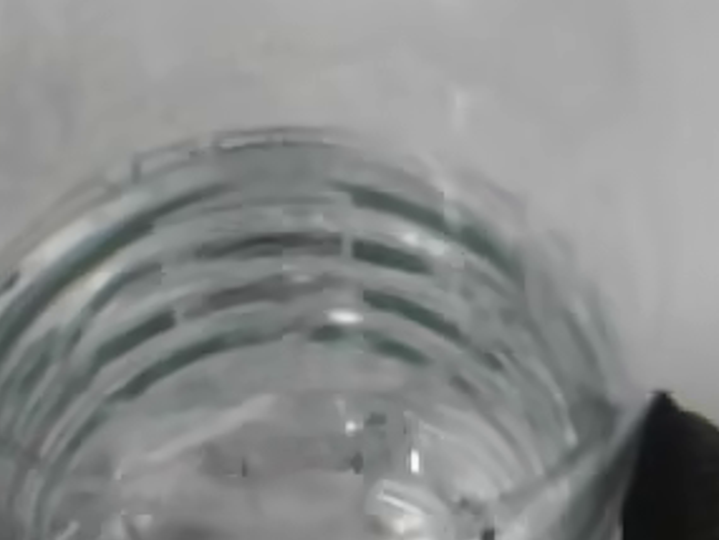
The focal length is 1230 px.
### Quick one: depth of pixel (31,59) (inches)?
Its depth is about 10.4 in.

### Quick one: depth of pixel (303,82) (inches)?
Its depth is about 10.2 in.

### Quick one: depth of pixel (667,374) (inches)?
Its depth is about 8.2 in.

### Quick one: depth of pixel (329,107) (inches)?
Its depth is about 9.9 in.

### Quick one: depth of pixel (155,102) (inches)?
Its depth is about 10.0 in.

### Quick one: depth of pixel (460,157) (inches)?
Its depth is about 9.5 in.

